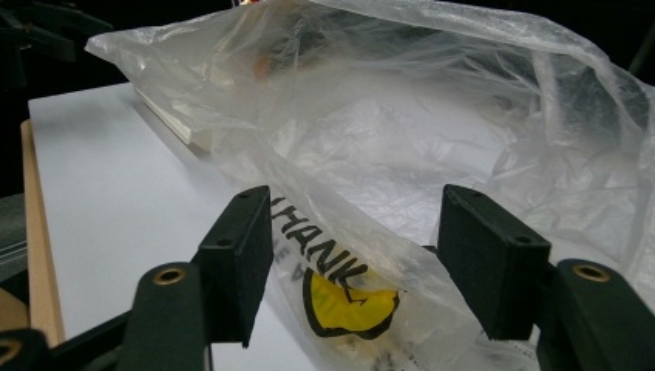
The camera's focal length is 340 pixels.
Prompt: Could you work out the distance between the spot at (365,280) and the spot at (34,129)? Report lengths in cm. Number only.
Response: 48.8

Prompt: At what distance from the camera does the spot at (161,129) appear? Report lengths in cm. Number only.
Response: 43.4

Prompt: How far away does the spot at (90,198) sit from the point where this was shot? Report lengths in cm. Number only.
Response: 31.7

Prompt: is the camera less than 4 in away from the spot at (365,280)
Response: no

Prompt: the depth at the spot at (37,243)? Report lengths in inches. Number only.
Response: 10.7

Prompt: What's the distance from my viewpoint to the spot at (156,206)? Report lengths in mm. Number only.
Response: 309

